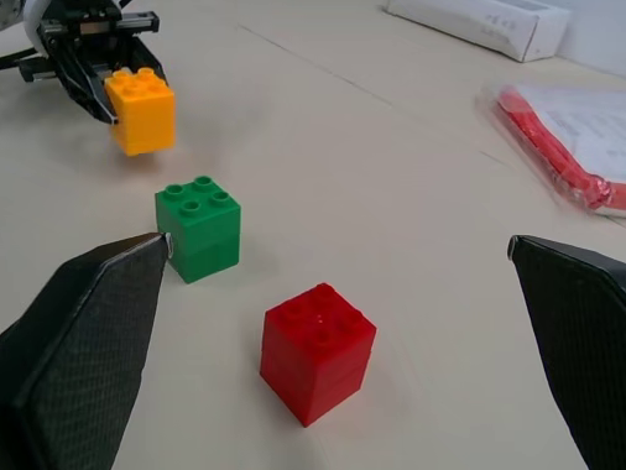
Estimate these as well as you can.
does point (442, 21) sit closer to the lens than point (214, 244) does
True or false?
False.
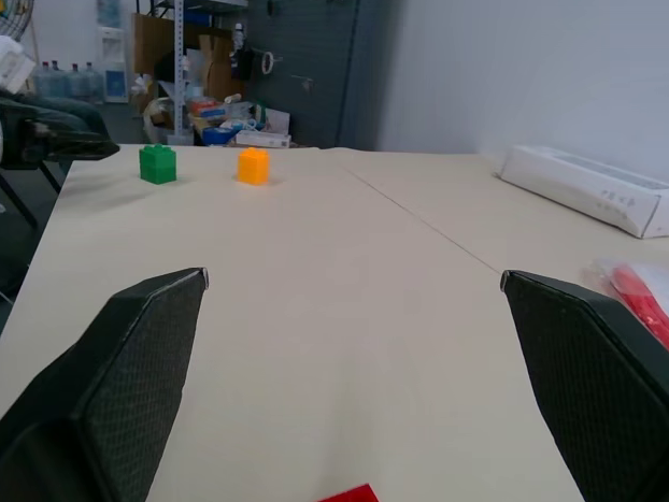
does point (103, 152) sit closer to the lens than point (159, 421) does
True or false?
False.
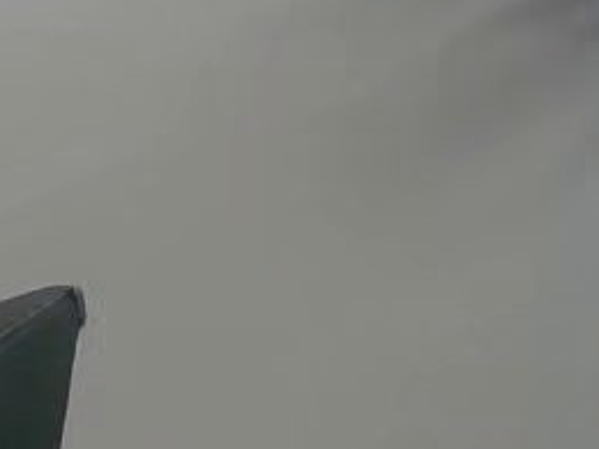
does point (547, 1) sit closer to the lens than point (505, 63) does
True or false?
False.
